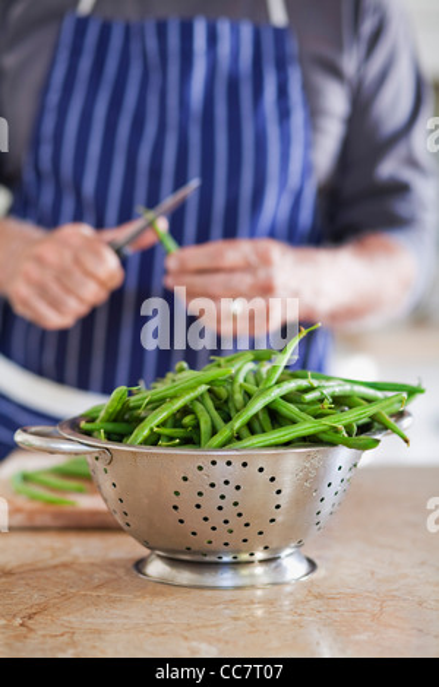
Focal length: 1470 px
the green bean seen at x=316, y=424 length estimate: 115 millimeters.
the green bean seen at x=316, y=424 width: 9 millimeters.
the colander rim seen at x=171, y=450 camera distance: 927 millimeters.
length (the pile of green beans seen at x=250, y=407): 227 millimeters.
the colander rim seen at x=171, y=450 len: 234 millimeters.
